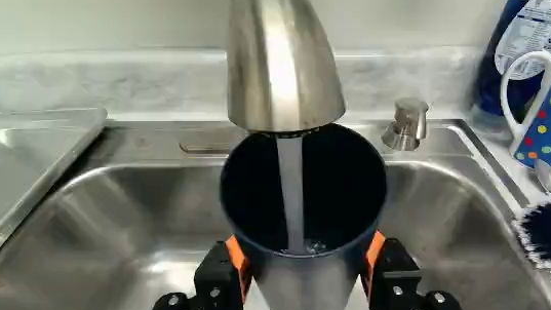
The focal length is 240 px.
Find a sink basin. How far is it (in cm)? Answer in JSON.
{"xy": [58, 308], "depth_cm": 28.7}
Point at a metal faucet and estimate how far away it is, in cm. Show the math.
Pixel: (404, 133)
Endpoints: (395, 120), (426, 132)
Apparent size = √((426 − 395)² + (132 − 120)²) = 33 px
Physical size ≈ 4.4 cm
Distance from the camera = focal length × physical size ÷ apparent size = 240 × 4.4 ÷ 33 = 32.0 cm
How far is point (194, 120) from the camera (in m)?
0.401
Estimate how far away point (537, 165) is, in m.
0.302
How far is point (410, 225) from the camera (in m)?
0.377
